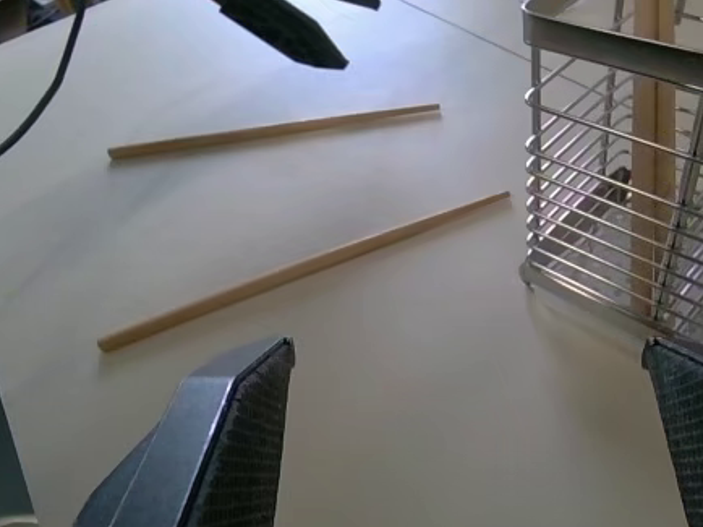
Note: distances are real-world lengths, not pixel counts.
The direct distance between pixel (609, 292) and pixel (489, 300) works out to 6cm.
Of the pair pixel (391, 33) and pixel (342, 208), the one farther out is pixel (391, 33).
The camera's distance to pixel (489, 300) comes out to 32cm.
The distance from the camera to pixel (185, 479) is 6cm.
Pixel (219, 253) sits 38cm from the camera.
